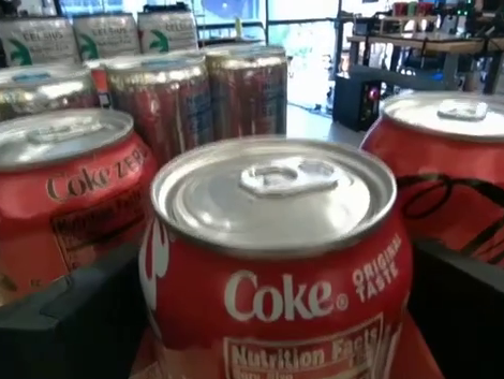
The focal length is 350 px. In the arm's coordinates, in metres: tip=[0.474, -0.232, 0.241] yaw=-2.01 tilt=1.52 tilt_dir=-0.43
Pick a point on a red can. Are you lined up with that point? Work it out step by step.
Red can: pixel (464, 145)
Where the gripper would land if it went straight down: (286, 248)
Gap right in the image ≈ 0.054 m
Gap up in the image ≈ 0.008 m
Image right, in the arm's axes = (cos(yaw), sin(yaw)) = (cos(-2.01), sin(-2.01)) = (-0.425, -0.905)
Image up, in the arm's axes = (-sin(yaw), cos(yaw)) = (0.905, -0.425)
Move = gap right × image right + gap up × image up = 0.054 × (-0.425, -0.905) + 0.008 × (0.905, -0.425) = (-0.016, -0.052) m
Goal = tip + move = (0.474, -0.232) + (-0.016, -0.052) = (0.458, -0.284) m
Length of the move = √((-0.016)² + (-0.052)²) = 0.054 m
Lined up (within 0.02 m)? 0.054 ≥ 0.02, so no
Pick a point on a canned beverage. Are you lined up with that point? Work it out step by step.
Canned beverage: pixel (158, 84)
Where the gripper would land if it went straight down: (286, 248)
Gap right in the image ≈ -0.055 m
Gap up in the image ≈ 0.080 m
Image right, in the arm's axes = (cos(yaw), sin(yaw)) = (cos(-2.01), sin(-2.01)) = (-0.425, -0.905)
Image up, in the arm's axes = (-sin(yaw), cos(yaw)) = (0.905, -0.425)
Move = gap right × image right + gap up × image up = -0.055 × (-0.425, -0.905) + 0.080 × (0.905, -0.425) = (0.096, 0.016) m
Goal = tip + move = (0.474, -0.232) + (0.096, 0.016) = (0.570, -0.216) m
Length of the move = √(0.096² + 0.016²) = 0.097 m
Lined up (within 0.02 m)? 0.097 ≥ 0.02, so no
